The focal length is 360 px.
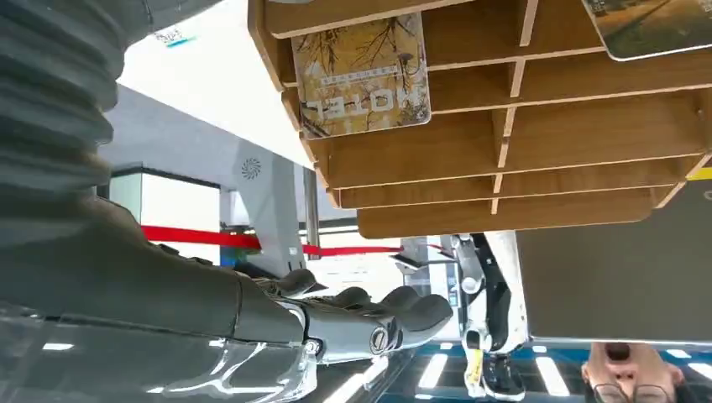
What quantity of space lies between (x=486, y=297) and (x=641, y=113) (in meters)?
1.80

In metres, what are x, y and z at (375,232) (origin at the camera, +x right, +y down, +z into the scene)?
(0.014, 0.020, 0.267)

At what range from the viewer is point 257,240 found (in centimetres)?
149.3

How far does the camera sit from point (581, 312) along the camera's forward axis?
285 mm

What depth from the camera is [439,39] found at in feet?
0.50

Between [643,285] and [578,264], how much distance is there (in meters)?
0.05

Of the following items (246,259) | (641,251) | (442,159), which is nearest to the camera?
(442,159)

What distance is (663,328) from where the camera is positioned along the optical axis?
26.2 cm

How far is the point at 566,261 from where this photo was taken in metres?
0.31

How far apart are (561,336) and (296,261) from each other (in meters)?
1.33

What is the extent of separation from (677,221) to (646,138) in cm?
15.6

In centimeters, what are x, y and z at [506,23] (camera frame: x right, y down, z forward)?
(6.2, -7.4, 14.8)

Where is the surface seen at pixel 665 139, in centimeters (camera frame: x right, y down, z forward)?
(16.4, -3.4, 19.1)

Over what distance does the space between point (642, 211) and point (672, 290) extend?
93mm

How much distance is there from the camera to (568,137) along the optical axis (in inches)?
7.90

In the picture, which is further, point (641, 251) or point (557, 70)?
point (641, 251)

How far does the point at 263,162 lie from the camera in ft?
4.94

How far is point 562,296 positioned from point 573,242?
4.9 centimetres

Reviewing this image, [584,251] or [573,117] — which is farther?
[584,251]

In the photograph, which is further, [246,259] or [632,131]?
[246,259]

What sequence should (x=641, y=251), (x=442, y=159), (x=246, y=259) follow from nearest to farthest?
(x=442, y=159)
(x=641, y=251)
(x=246, y=259)

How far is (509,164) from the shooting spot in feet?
0.67

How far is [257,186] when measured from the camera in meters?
1.51
